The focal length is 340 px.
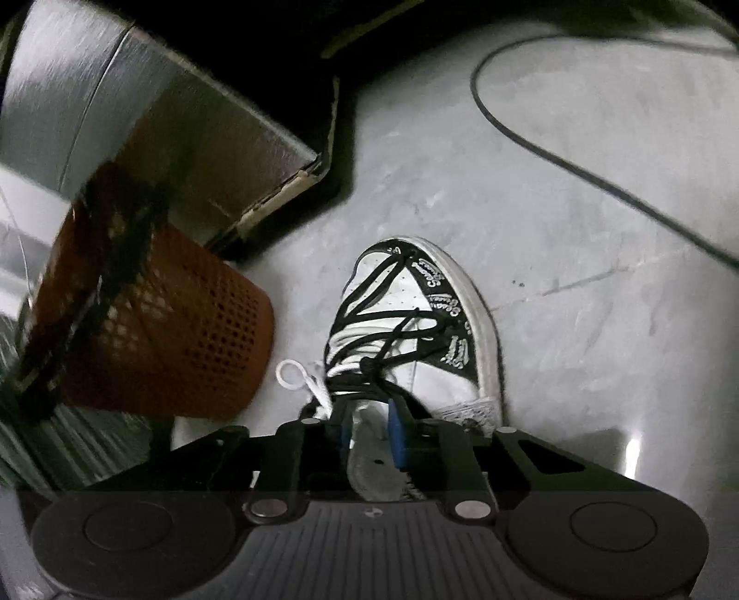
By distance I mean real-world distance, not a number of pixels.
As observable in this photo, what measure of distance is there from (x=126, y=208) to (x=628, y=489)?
0.349 metres

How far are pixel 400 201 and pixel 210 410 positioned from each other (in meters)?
0.322

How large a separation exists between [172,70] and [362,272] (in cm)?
27.2

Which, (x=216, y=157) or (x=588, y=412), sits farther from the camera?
(x=216, y=157)

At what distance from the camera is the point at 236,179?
35.8 cm

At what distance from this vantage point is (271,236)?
487mm

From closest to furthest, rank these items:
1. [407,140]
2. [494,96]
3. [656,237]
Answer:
[656,237]
[494,96]
[407,140]

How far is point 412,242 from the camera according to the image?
25.3cm

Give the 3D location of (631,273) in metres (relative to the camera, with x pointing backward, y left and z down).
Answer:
(-0.185, -0.182, -0.038)

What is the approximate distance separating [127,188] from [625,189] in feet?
1.431

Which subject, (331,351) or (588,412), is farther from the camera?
(331,351)

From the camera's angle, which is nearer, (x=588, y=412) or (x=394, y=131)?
(x=588, y=412)

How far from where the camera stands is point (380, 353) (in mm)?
202

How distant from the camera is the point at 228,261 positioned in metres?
0.543

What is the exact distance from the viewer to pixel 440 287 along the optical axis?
229 mm

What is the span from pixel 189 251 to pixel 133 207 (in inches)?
3.48

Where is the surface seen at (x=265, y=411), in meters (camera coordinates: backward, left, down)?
(-0.371, 0.119, 0.095)

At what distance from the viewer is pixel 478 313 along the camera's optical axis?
0.739 feet

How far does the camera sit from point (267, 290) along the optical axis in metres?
0.445

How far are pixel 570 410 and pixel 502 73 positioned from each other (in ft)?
1.282

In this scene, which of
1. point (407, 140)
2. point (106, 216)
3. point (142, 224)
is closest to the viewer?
point (106, 216)

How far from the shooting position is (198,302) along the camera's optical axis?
0.310m

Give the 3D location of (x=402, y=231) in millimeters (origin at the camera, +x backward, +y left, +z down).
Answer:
(-330, -32, -97)
